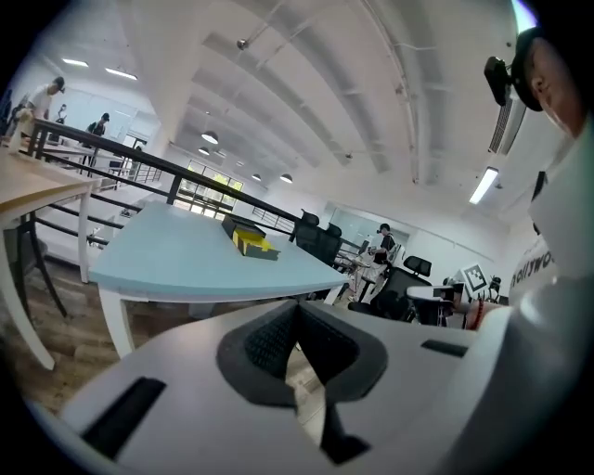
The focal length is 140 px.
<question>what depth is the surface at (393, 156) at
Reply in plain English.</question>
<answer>In camera coordinates, the surface at (393, 156) has a depth of 3.21 m.</answer>
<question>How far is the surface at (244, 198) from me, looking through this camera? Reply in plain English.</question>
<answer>The camera depth at the surface at (244, 198) is 1.24 m.</answer>
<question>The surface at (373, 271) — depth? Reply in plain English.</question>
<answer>The range from the camera to the surface at (373, 271) is 2.41 m.</answer>
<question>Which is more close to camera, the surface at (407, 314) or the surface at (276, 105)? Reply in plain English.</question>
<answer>Of the surface at (407, 314) and the surface at (276, 105), the one in front from the camera's view is the surface at (407, 314).</answer>
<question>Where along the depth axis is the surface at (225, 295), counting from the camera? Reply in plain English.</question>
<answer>From the lens, the surface at (225, 295) is about 0.34 m away.</answer>
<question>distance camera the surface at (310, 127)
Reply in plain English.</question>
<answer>Looking through the camera, the surface at (310, 127) is about 3.53 m away.</answer>
